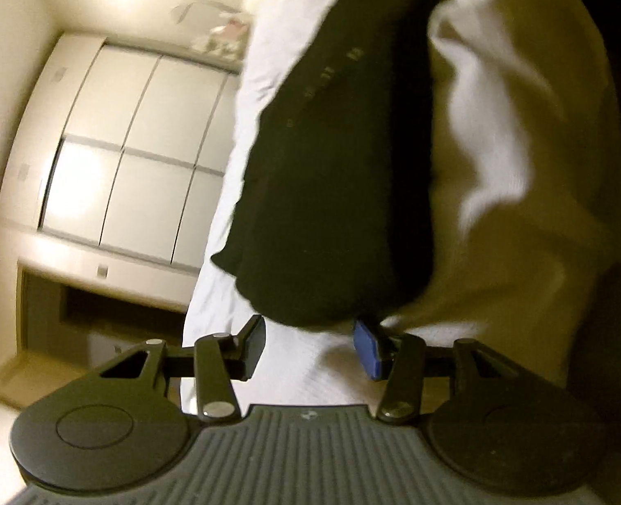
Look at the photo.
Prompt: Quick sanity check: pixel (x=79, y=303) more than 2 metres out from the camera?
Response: yep

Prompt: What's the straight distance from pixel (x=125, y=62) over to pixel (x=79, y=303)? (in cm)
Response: 262.1 centimetres

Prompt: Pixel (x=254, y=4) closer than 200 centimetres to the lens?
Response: yep

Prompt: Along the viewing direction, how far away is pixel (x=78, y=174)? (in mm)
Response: 1822 millimetres

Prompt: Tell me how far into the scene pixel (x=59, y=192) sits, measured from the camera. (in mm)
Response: 1766 millimetres

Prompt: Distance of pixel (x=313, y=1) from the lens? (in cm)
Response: 44.2 centimetres

